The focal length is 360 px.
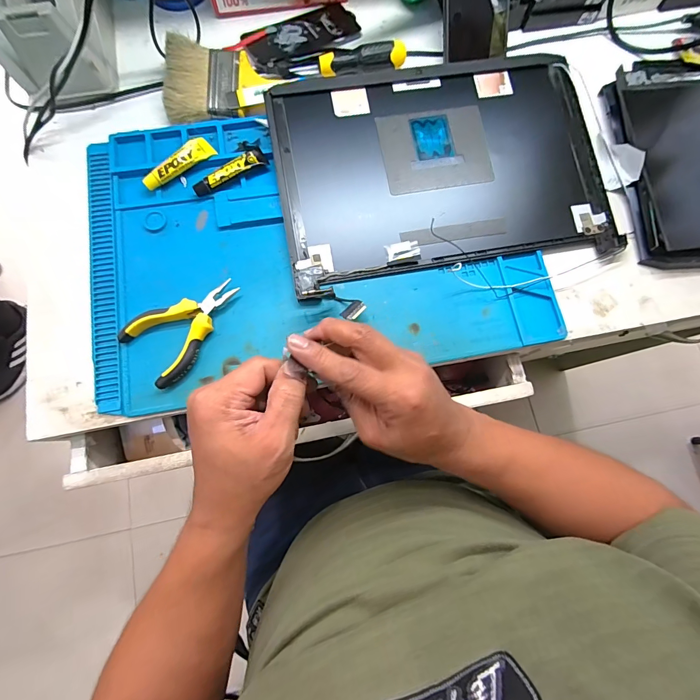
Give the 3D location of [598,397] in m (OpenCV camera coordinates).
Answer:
(0.747, 0.144, 1.073)

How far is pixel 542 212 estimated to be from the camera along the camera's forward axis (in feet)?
1.318

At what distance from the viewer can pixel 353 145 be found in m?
0.404

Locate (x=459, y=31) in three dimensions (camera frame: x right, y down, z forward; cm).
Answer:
(12.8, -37.3, 41.8)

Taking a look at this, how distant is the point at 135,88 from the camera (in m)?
0.436

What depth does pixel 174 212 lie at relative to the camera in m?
0.391

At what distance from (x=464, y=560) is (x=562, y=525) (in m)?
0.117

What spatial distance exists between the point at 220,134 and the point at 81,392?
31.8cm

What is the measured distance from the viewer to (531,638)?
205mm

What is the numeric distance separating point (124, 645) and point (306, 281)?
341mm

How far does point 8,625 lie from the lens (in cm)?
103.2

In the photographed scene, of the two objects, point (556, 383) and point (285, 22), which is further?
point (556, 383)

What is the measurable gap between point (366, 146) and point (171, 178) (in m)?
0.220

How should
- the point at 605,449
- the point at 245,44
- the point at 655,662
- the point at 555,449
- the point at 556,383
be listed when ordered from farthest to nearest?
the point at 556,383
the point at 605,449
the point at 245,44
the point at 555,449
the point at 655,662

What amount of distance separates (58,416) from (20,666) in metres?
1.273

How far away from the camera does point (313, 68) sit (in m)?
0.436

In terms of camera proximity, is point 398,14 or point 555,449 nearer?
point 555,449

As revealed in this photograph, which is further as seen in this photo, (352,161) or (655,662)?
(352,161)

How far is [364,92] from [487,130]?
15.0 cm

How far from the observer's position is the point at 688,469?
3.364 feet

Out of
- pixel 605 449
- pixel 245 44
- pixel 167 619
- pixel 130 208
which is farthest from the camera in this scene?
pixel 605 449

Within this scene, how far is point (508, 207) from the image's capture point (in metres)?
0.394

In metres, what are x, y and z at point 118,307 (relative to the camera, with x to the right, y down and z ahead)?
(-0.238, -0.044, 0.367)
